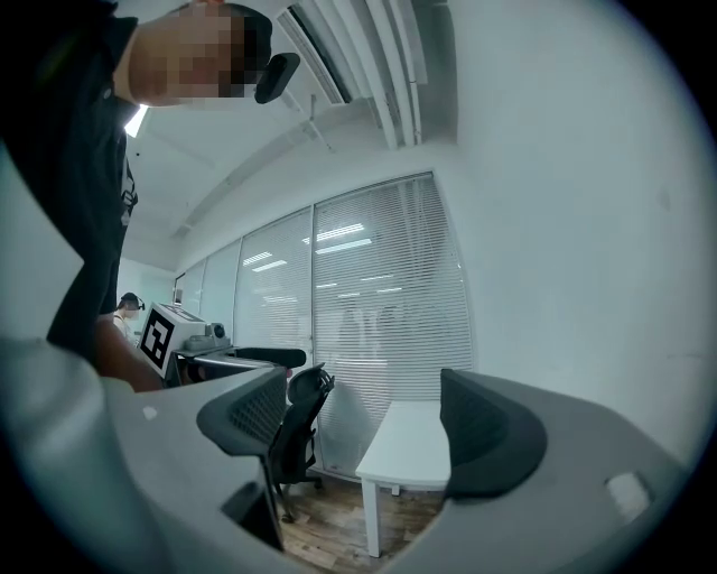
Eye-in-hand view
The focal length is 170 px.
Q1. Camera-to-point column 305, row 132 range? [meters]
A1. ~1.726m

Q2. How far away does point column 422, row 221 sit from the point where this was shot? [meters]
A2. ~1.159m

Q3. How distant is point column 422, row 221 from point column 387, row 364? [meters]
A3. ~1.043m

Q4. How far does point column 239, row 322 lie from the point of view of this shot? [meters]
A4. ~1.626m

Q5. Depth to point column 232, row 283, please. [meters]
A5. ~1.810m

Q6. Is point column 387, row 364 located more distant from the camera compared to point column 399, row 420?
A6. yes

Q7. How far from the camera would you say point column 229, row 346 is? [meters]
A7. ~0.184m

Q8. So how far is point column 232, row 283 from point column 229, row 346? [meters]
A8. ~2.134m

